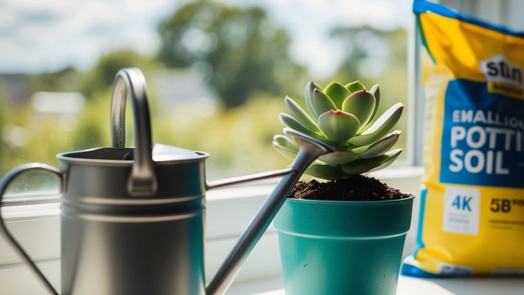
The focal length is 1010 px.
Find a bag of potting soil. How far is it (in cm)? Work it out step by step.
Location: (493, 148)
Opposite edges: (493, 25), (493, 273)
Size in the image = 273 − 25 = 248 px
Real size ≈ 26.7 cm
Depth = focal length × real size ÷ size in the image = 1010 × 26.7 ÷ 248 = 108.7 cm
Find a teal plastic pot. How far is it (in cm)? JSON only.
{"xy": [341, 259], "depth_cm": 84.8}
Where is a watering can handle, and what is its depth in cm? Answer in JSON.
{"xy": [8, 234], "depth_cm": 74.4}
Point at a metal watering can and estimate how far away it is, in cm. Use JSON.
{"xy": [142, 235], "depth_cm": 76.8}
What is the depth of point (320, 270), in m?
0.855
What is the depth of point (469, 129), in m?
1.070
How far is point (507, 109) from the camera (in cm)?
108.5
